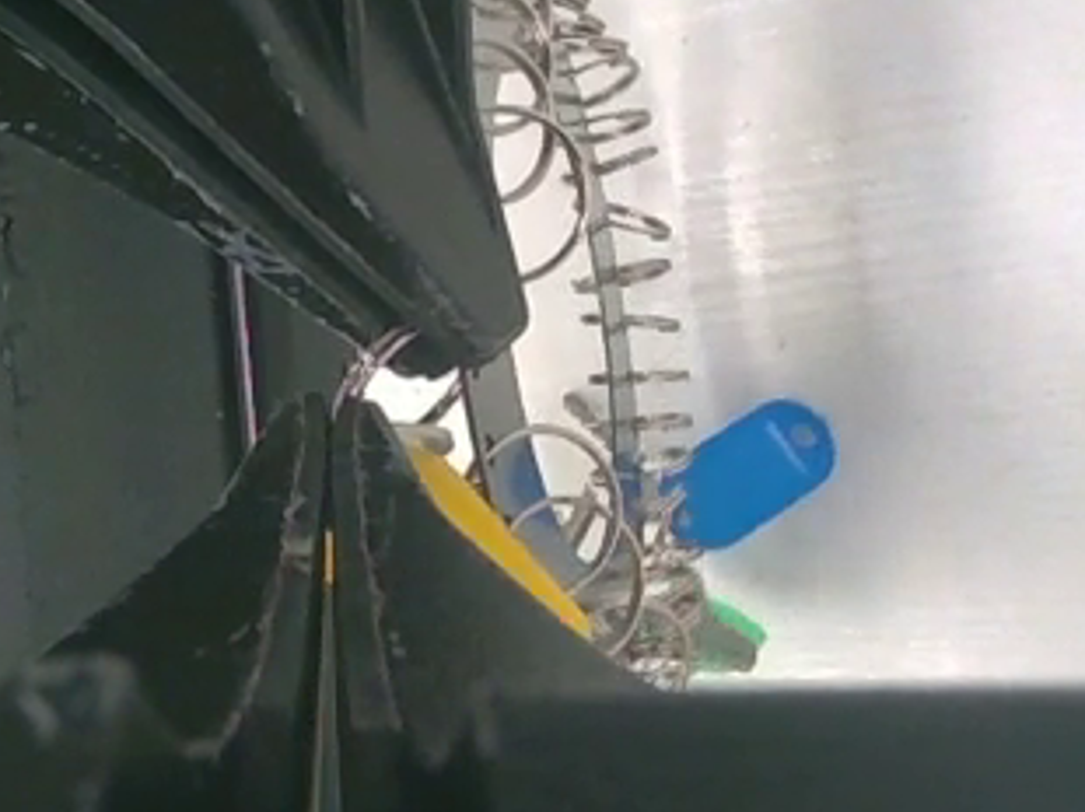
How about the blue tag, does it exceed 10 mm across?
yes

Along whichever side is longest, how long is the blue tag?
At its longest, the blue tag measures roughly 41 mm.

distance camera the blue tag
The blue tag has a depth from the camera of 307 mm.

